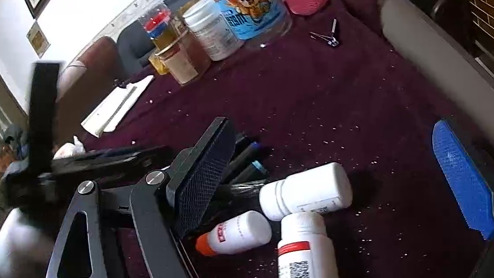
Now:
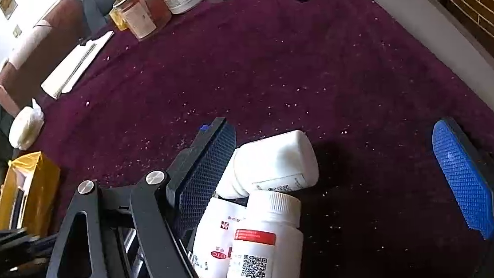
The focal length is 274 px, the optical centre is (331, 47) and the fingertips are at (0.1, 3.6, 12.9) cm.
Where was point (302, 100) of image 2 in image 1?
[337, 137]
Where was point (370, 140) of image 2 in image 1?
[394, 167]
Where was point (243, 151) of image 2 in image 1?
[288, 181]
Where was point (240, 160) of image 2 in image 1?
[286, 188]
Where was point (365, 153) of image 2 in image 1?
[390, 178]
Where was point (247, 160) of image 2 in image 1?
[291, 187]
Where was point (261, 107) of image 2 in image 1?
[302, 144]
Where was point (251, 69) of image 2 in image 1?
[291, 111]
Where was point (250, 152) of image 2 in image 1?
[294, 181]
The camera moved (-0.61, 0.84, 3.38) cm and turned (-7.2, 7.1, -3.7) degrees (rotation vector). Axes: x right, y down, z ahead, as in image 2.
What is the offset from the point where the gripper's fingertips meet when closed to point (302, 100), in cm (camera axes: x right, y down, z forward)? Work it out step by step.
In image 1: (337, 137)
Lens distortion: small
Corrected for the turn = (337, 137) rotated by (7.2, -7.1, 3.7) degrees = (299, 100)
Disparity in x = 299 - 302 = -3 px, too small to triangulate
Depth ≈ 19.8 cm
Right of the camera = (x - centre x) · depth / focal length = (302 - 331) · 19.8 / 274 = -2.1 cm
Down from the camera = (y - centre y) · depth / focal length = (100 - 47) · 19.8 / 274 = 3.8 cm
Offset = (right, down, depth) - fingertips = (-2.1, 3.8, 19.8) - (0.1, 3.6, 12.9) = (-2.2, 0.2, 6.9) cm
Would closing now pinch that exact spot? no
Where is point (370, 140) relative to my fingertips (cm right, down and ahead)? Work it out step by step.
In image 1: (394, 167)
Lens distortion: too large to triangulate
Depth ≈ 15.5 cm
Right of the camera ≈ 2.4 cm
Down from the camera ≈ 5.5 cm
Offset = (right, down, depth) - fingertips = (2.4, 5.5, 15.5) - (0.1, 3.6, 12.9) = (2.3, 1.9, 2.6) cm
Would closing now pinch that exact spot? no
